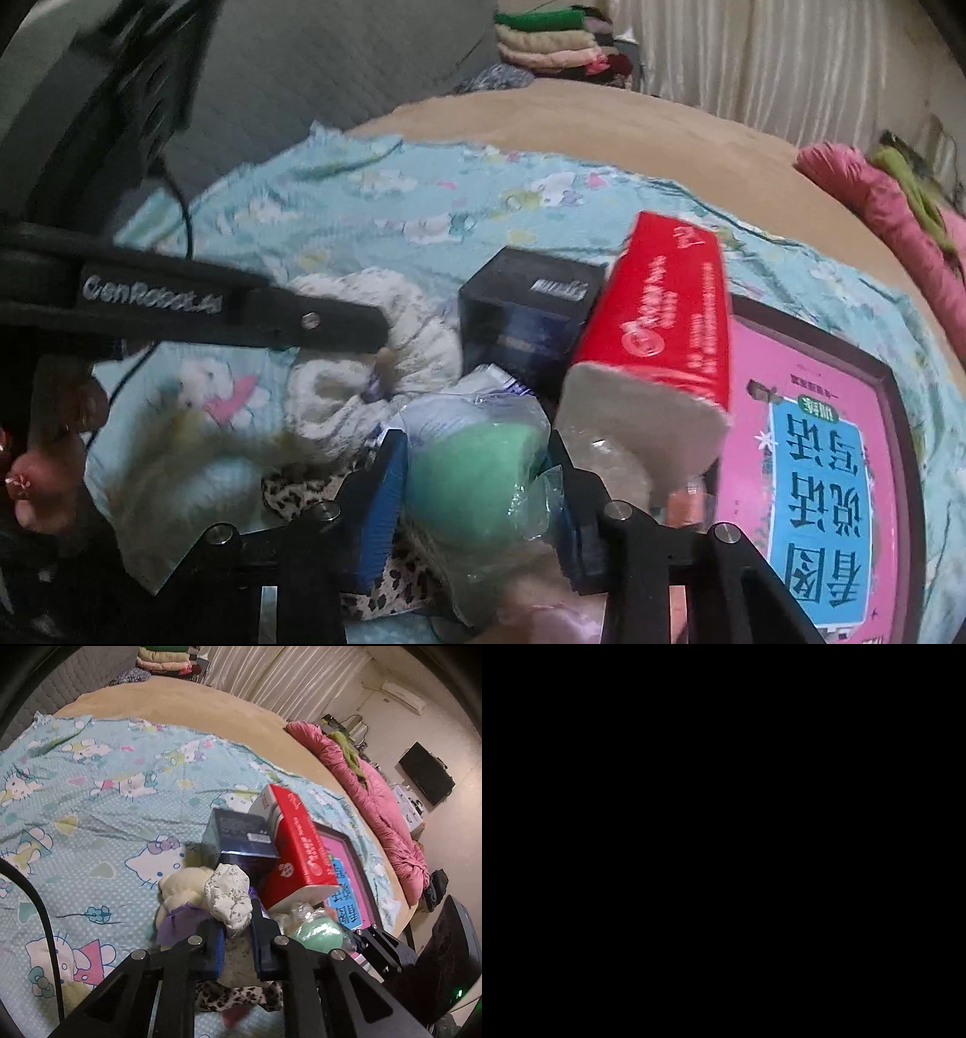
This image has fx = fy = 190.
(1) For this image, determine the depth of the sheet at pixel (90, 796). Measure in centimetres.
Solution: 18.9 cm
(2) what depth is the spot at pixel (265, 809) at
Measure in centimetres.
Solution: 25.6 cm
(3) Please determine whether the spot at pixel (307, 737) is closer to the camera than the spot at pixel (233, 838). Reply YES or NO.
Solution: NO
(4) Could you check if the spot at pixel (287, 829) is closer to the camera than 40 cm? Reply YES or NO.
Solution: YES
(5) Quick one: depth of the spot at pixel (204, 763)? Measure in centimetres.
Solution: 36.1 cm
